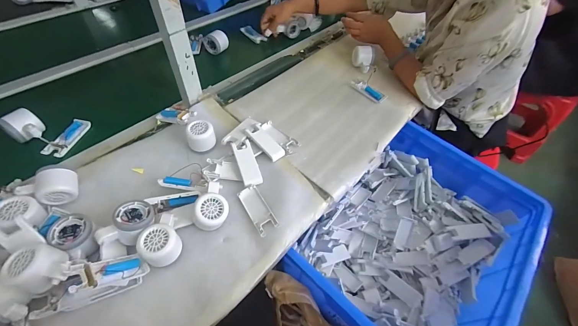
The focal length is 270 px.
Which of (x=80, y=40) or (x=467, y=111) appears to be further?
(x=80, y=40)

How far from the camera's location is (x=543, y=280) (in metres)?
1.249

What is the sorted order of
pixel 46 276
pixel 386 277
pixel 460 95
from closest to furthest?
pixel 46 276 < pixel 386 277 < pixel 460 95

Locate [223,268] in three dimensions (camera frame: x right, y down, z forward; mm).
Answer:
(-109, 175, 443)

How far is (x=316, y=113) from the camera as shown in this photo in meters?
0.697

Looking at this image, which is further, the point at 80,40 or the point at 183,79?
the point at 80,40

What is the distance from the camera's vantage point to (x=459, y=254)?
0.672 metres

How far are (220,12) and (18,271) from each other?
973 mm

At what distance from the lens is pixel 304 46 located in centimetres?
88.1

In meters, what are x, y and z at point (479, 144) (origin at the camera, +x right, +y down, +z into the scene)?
(0.616, -0.060, 0.862)

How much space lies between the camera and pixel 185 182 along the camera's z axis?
512mm

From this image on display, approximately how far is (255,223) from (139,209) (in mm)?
197

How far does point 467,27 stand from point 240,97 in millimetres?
547

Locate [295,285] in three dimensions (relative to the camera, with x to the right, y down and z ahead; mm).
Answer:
(13, 255, 555)

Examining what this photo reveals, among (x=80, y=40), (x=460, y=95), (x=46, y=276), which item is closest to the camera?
(x=46, y=276)

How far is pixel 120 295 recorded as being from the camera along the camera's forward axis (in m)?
0.404

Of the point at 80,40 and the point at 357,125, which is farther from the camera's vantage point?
the point at 80,40

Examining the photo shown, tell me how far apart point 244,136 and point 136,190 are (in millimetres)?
240

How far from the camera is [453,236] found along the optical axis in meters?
0.677

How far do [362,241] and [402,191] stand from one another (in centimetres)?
18.9

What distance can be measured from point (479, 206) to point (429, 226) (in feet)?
0.487

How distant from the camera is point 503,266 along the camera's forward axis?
58.4 centimetres

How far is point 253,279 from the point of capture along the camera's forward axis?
43.6cm
